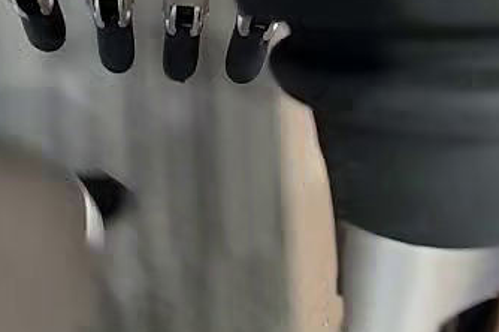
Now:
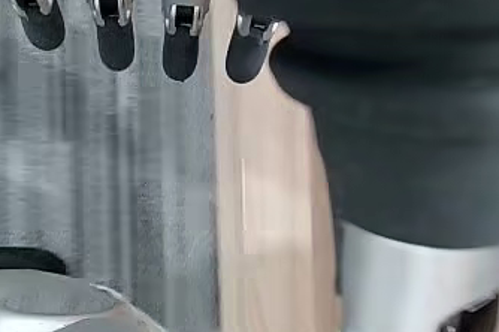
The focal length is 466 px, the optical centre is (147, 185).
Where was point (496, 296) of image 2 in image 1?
on the gripper
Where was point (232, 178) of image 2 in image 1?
hidden
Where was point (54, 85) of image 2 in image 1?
hidden
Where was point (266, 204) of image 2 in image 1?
hidden
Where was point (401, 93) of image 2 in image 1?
on the gripper
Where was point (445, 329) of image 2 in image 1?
on the gripper
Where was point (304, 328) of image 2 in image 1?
hidden
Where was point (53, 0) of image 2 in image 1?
on the gripper
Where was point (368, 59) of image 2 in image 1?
on the gripper
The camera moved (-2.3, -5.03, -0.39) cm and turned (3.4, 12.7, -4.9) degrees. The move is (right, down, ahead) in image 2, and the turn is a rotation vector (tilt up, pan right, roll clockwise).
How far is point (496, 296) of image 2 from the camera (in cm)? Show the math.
Same point in image 1: it moves with the camera, so can't triangulate
Depth ≈ 6.6 cm
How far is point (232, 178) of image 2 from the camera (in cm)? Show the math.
Same point in image 1: hidden, so can't triangulate
Depth ≈ 59.9 cm
